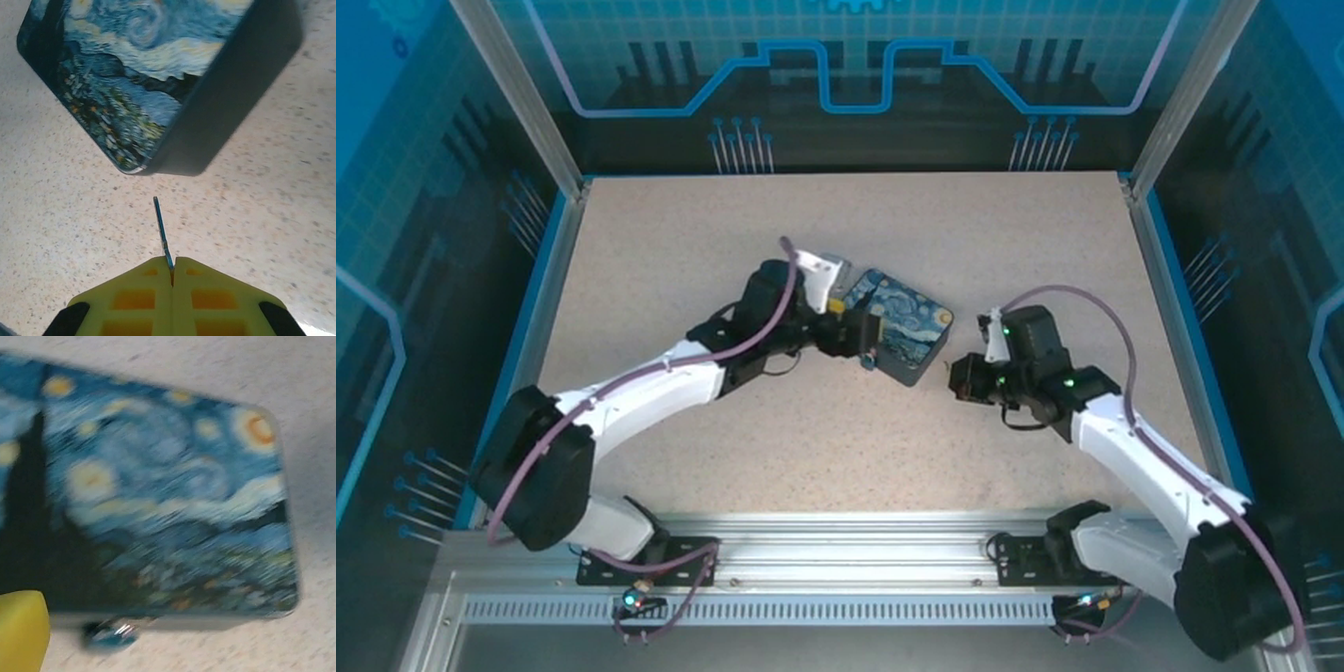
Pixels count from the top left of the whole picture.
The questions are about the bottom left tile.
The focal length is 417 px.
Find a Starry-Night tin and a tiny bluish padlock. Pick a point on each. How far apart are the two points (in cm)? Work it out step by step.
Starry-Night tin: pixel (123, 495), depth ~ 20.2 cm
Tiny bluish padlock: pixel (114, 634), depth ~ 21.1 cm
Gap across the image ~ 7.2 cm
Depth gap = 21.1 - 20.2 = 0.9 cm
Total distance = sqrt(gap across the image**2 + depth gap**2) = sqrt(7.2**2 + 0.9**2) = 7.3 cm
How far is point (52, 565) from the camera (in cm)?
17.4
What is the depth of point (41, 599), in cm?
9.2
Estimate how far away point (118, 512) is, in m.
0.197
